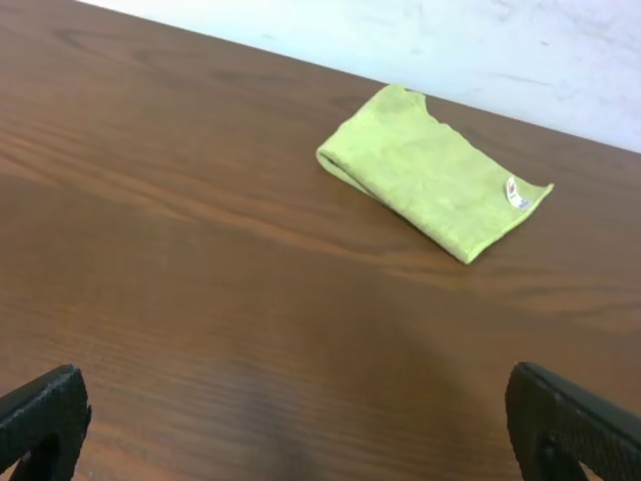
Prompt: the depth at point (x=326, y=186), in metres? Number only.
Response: 0.391

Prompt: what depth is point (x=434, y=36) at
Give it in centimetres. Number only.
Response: 55.7

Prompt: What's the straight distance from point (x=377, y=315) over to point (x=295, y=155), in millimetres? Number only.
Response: 185

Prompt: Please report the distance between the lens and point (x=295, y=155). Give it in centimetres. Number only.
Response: 41.4

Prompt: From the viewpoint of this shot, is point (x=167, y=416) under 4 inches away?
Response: no

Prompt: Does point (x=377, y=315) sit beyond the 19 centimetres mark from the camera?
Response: yes

